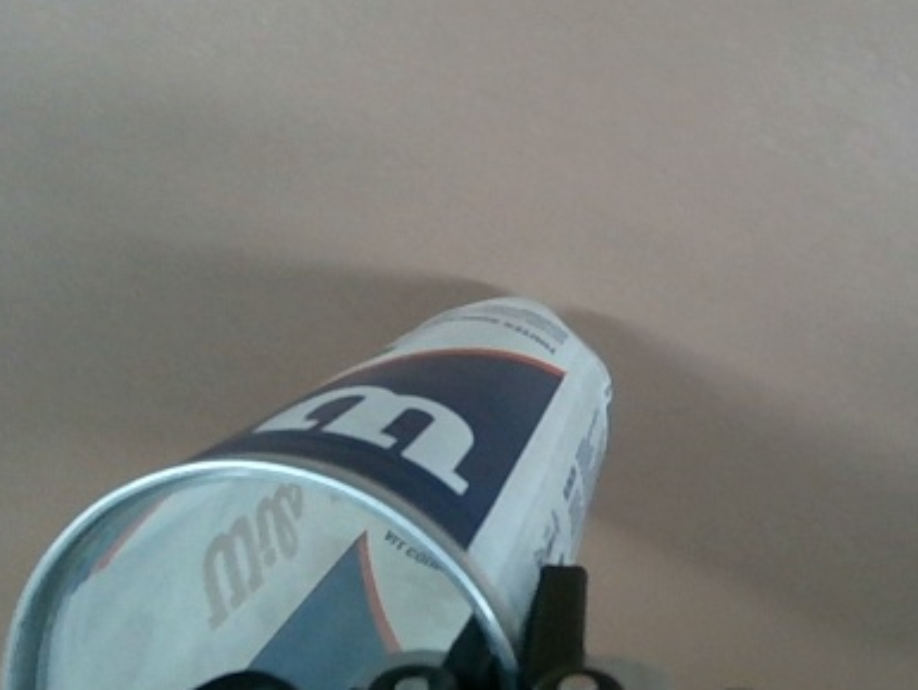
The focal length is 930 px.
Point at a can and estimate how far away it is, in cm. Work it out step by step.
Pixel: (395, 510)
Edges: (95, 502), (534, 588)
Size in pixels = √((534 − 95)² + (588 − 502)²) = 447 px
Actual size ≈ 6.6 cm
Distance = focal length × actual size / size in pixels = 930 × 6.6 / 447 = 13.7 cm
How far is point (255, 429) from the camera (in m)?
0.15
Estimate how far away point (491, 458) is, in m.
0.16
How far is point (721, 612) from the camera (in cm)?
36.8
